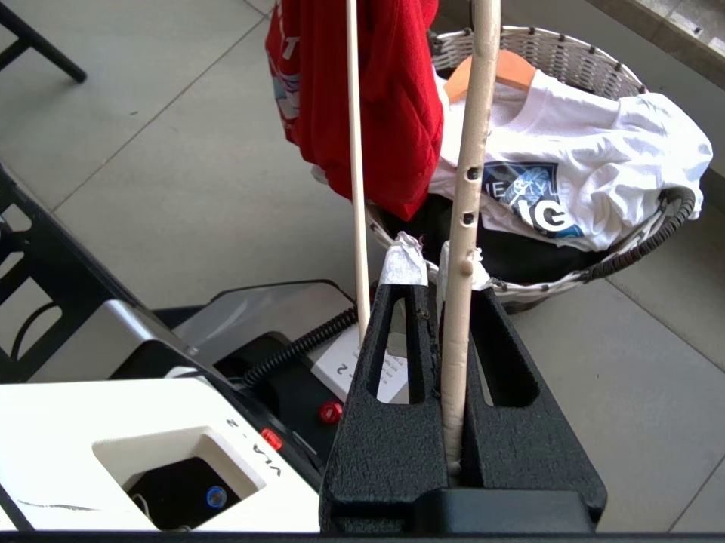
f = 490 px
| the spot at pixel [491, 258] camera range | 562 millimetres |
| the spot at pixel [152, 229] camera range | 979 millimetres |
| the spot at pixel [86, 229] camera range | 1002 millimetres |
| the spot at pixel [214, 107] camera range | 1028 millimetres |
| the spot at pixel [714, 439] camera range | 761 millimetres |
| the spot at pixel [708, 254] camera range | 834 millimetres |
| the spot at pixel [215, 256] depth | 948 millimetres |
